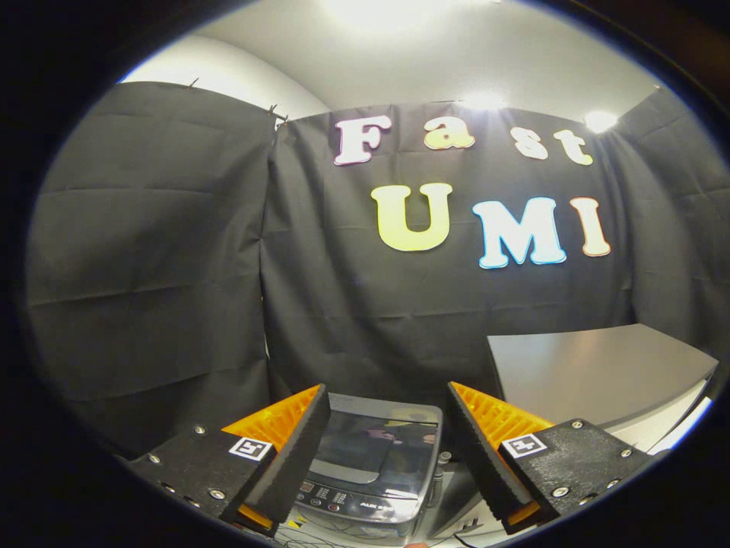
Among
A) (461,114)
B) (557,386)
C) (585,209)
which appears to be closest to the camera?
(557,386)

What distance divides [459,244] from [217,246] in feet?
3.008

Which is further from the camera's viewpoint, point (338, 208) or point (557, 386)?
point (338, 208)

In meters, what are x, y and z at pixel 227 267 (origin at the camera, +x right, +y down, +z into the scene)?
(-0.516, -0.033, 0.834)

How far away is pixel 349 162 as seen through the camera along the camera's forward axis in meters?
1.000

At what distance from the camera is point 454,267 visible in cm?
89.7

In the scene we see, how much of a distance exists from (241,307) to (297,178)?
66.2 centimetres

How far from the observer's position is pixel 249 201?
3.073 feet

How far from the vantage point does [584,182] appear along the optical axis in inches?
28.19

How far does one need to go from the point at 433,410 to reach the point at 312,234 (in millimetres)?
815

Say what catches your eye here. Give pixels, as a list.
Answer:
- grey tabletop (597,373)
- small washing machine (372,472)

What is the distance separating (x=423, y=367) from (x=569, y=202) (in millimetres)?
1003

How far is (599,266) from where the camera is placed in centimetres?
67.6

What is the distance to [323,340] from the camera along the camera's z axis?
0.946m

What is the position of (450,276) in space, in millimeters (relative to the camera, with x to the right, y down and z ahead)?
(320, 10, 897)

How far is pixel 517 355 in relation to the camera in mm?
305

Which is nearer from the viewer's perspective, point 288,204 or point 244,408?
point 244,408

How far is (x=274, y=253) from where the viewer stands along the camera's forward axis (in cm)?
95.0
